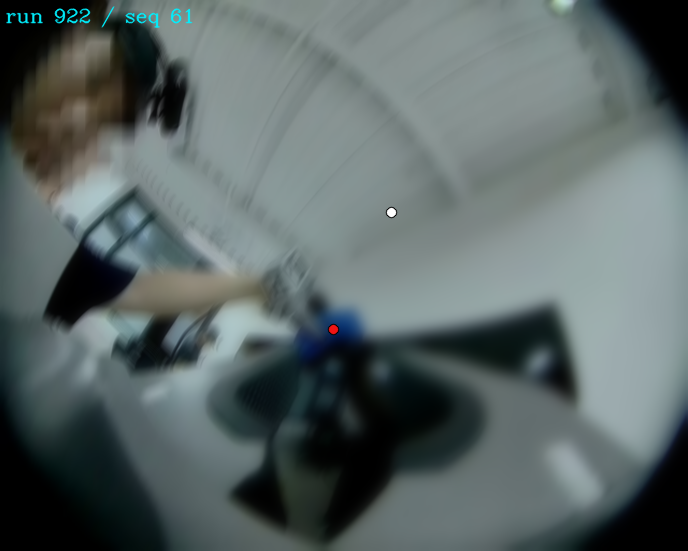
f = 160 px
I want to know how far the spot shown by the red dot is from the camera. About 0.316 metres
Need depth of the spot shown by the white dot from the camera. About 1.322 metres
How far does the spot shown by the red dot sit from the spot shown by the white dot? About 1.251 metres
